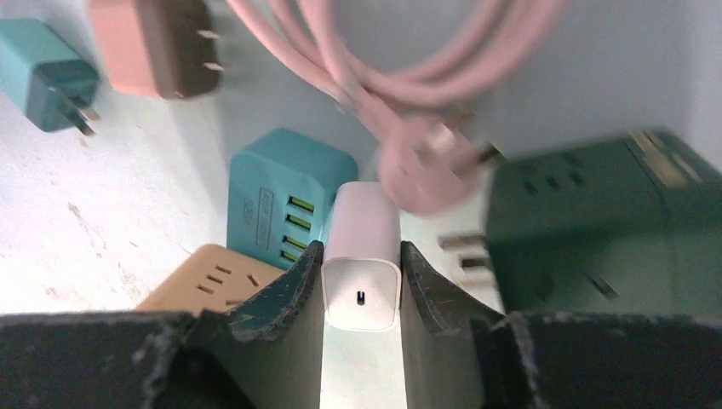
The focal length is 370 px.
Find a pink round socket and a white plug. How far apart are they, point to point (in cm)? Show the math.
Pink round socket: pixel (425, 187), depth ≈ 12.4 cm
White plug: pixel (359, 268), depth ≈ 11.9 cm
Gap in the image plane ≈ 3.4 cm
Depth gap = 12.4 − 11.9 = 0.5 cm
Total distance = √(gap in the image plane² + depth gap²) = √(3.4² + 0.5²) = 3.4 cm
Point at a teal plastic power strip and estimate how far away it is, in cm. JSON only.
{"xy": [289, 170], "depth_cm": 15.0}
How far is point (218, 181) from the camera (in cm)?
20.8
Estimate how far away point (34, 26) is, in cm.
19.2
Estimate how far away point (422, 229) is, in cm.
17.4
